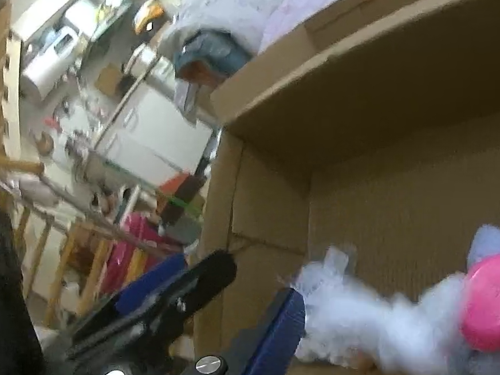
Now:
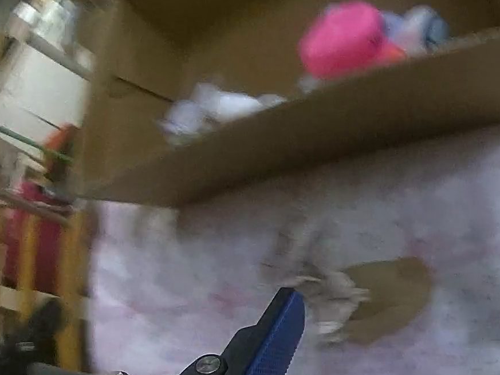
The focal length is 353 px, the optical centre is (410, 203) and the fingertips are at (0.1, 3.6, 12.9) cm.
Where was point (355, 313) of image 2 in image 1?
out of view
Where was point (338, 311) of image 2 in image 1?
out of view
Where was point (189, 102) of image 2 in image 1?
[320, 267]
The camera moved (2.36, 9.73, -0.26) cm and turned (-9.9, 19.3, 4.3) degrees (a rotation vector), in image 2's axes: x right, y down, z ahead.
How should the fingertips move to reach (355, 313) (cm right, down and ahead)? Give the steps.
Same point in image 1: out of view, so can't triangulate
Depth by eye ≈ 15.7 cm
Right of the camera ≈ -2.5 cm
Down from the camera ≈ 5.1 cm
From the fingertips = (right, down, depth) - fingertips = (-2.5, 5.1, 15.7) - (0.1, 3.6, 12.9) = (-2.6, 1.5, 2.8) cm
Is that point where the fingertips would close? no
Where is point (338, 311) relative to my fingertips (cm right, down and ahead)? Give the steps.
Same point in image 1: out of view, so can't triangulate
Depth by eye ≈ 14.7 cm
Right of the camera ≈ -3.1 cm
Down from the camera ≈ 4.7 cm
From the fingertips = (right, down, depth) - fingertips = (-3.1, 4.7, 14.7) - (0.1, 3.6, 12.9) = (-3.2, 1.1, 1.8) cm
Is that point where the fingertips would close? maybe
